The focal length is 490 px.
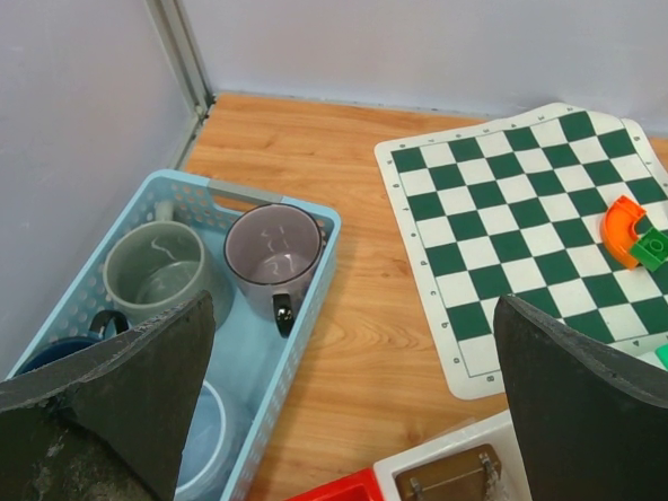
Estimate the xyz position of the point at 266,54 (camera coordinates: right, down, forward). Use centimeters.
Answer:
(-8.8, -25.9, 64.8)

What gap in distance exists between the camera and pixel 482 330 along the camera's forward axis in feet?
1.565

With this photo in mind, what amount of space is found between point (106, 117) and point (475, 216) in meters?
0.424

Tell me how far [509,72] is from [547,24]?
7.2cm

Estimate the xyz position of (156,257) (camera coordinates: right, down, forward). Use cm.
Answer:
(-17.4, 0.7, 48.7)

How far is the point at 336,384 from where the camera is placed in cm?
46.1

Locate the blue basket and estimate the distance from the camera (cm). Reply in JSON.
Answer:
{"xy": [311, 302], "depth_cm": 43.1}

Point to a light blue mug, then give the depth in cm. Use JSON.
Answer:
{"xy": [200, 440], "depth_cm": 43.3}

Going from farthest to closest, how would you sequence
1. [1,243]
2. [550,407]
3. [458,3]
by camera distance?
[458,3], [1,243], [550,407]

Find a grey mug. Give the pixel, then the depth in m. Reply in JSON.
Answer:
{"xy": [273, 247], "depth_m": 0.494}

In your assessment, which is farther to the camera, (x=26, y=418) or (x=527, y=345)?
(x=527, y=345)

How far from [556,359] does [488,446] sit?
0.976 ft

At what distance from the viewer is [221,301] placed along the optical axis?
48.3cm

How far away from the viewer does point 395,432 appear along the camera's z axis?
433mm

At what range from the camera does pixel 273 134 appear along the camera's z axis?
0.645 m

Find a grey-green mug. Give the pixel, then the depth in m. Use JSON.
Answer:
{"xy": [154, 271], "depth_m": 0.494}

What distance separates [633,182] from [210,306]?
1.898ft

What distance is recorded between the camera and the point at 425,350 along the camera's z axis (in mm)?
471

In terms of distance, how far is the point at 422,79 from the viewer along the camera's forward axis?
0.629 m

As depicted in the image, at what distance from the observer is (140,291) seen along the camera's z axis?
487 millimetres

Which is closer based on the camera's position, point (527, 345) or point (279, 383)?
point (527, 345)
